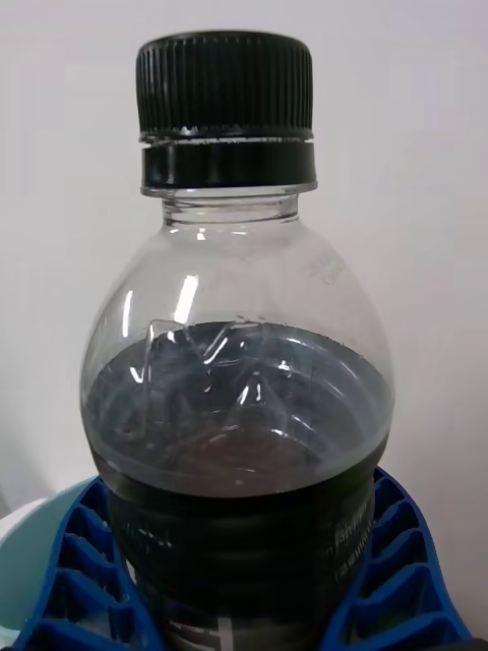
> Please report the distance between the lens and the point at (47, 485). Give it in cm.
70.6
